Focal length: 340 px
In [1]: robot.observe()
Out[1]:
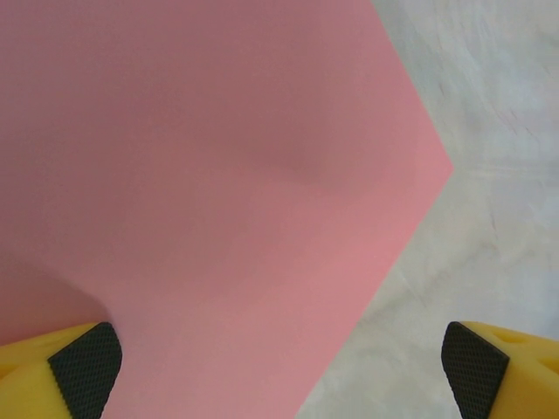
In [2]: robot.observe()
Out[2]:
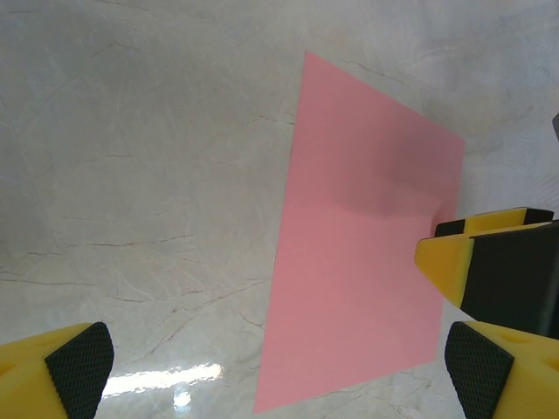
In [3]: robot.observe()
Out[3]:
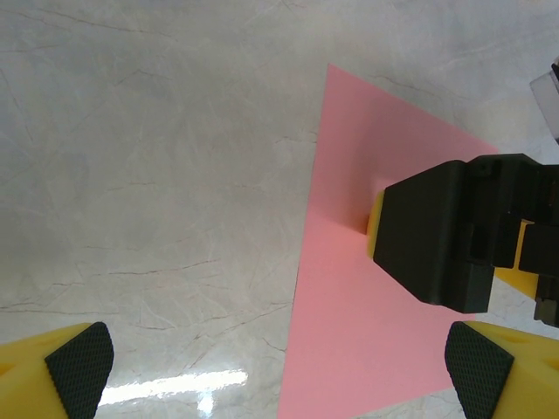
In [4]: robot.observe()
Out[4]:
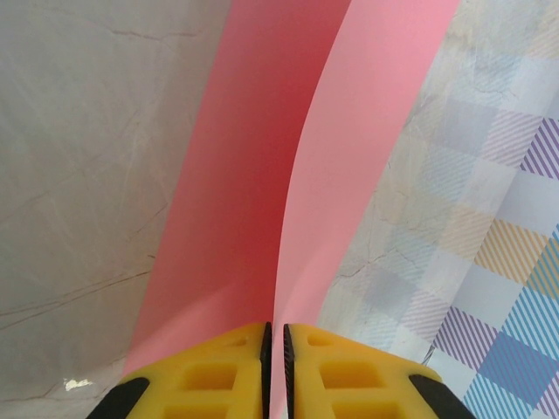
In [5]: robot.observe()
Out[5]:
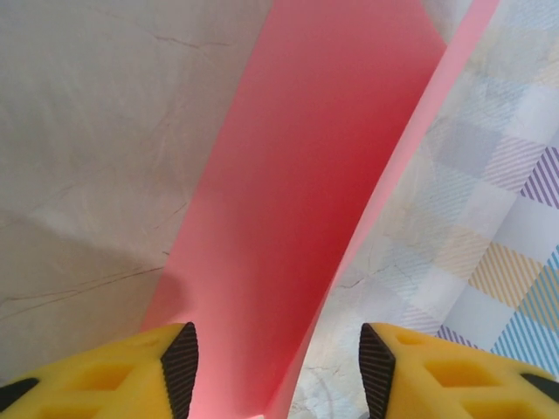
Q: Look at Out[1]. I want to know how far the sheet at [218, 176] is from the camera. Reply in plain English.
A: Approximately 101 millimetres.
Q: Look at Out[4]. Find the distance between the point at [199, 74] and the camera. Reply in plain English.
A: Somewhere near 74 millimetres.
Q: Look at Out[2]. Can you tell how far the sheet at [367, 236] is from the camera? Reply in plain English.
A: I'd say 229 millimetres.
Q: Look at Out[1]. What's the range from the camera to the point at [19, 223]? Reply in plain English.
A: 78 millimetres, roughly.
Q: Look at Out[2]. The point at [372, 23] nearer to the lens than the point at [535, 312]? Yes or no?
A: no
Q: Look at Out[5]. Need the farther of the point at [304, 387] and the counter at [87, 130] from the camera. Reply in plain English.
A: The point at [304, 387] sits farther back.
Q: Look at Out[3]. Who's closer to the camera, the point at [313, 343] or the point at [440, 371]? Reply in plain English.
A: Pretty sure it's the point at [313, 343].
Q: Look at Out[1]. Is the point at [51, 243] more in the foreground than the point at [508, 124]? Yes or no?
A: yes
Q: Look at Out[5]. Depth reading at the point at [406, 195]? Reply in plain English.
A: That's 185 millimetres.
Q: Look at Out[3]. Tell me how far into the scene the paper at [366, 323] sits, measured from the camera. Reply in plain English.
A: 208 millimetres from the camera.
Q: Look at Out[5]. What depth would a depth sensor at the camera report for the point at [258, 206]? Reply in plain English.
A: About 103 millimetres from the camera.
